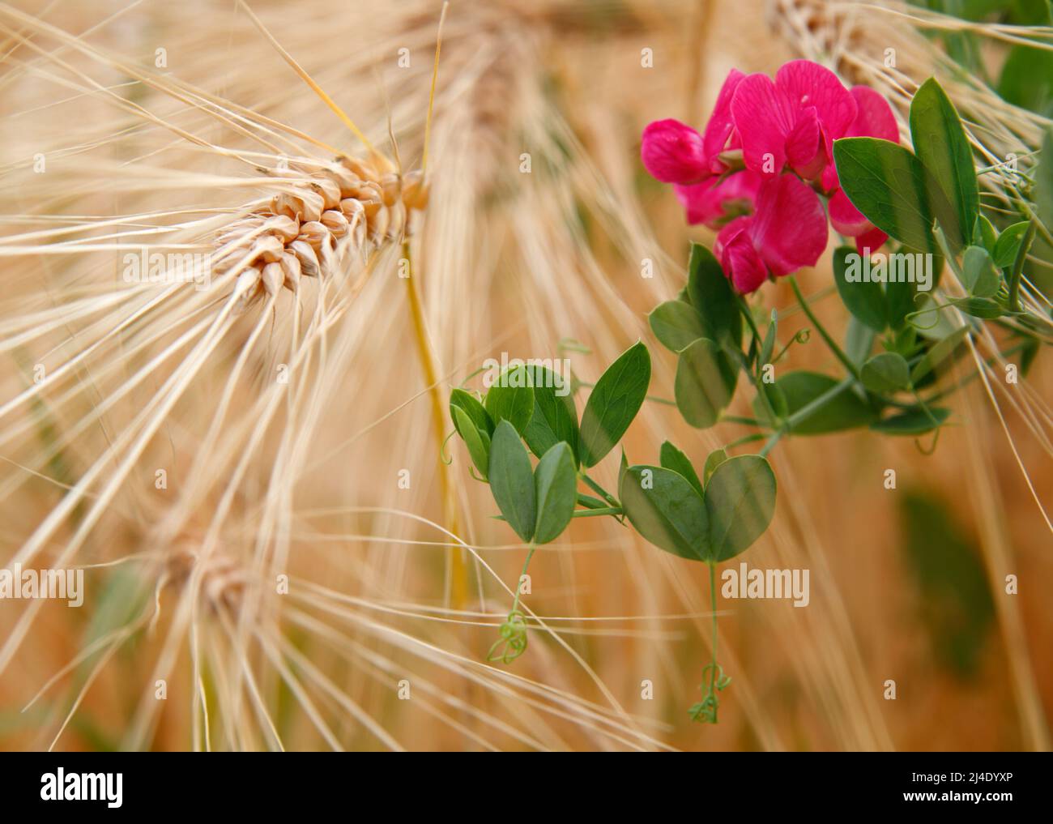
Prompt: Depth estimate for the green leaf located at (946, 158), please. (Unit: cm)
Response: 19.3 centimeters.

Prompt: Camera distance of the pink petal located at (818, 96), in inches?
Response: 7.8 inches.

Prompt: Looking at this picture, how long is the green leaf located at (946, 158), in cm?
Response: 2.9 centimeters.

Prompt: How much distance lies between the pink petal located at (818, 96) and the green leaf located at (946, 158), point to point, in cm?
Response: 2.5 centimeters.

